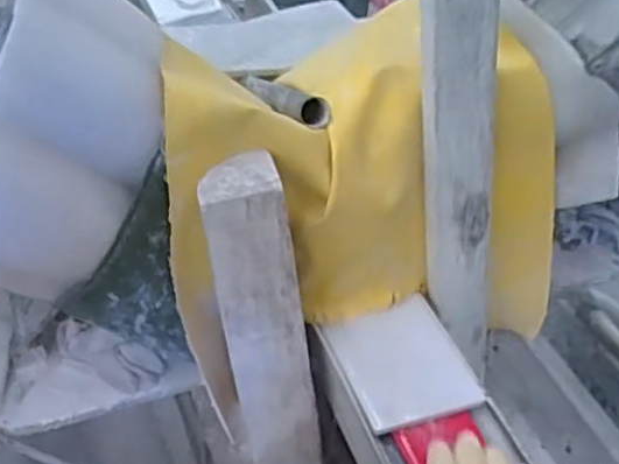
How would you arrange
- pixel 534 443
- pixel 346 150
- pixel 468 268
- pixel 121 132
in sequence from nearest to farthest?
pixel 121 132, pixel 346 150, pixel 468 268, pixel 534 443

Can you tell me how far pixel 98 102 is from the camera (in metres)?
0.520

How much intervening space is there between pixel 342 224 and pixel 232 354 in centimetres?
14.3

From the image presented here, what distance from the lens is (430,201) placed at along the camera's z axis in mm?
665

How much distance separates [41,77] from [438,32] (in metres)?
0.298

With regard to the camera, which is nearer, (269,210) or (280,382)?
(269,210)

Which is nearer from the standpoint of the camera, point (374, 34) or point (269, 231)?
point (269, 231)

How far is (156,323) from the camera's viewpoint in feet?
2.036

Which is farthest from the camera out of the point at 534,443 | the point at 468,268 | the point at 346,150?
the point at 534,443

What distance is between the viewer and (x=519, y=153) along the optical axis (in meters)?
0.702

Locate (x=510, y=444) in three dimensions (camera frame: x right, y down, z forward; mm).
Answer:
(157, 174, 636)

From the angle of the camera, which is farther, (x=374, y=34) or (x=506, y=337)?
(x=506, y=337)

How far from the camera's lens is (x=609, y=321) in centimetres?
143.1

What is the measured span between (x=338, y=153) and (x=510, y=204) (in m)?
0.201

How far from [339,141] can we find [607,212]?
42.4 cm

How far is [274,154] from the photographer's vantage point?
0.594m

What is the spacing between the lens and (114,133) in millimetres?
534

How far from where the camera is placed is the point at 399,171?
24.97 inches

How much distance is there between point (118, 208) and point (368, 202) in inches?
8.20

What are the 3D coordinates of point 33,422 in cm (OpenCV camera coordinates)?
(-26.6, 18.5, 66.6)

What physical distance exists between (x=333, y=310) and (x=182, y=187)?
194 mm

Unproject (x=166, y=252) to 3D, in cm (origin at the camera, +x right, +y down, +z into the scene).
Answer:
(-11.8, 1.7, 58.7)

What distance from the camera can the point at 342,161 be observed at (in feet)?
1.987
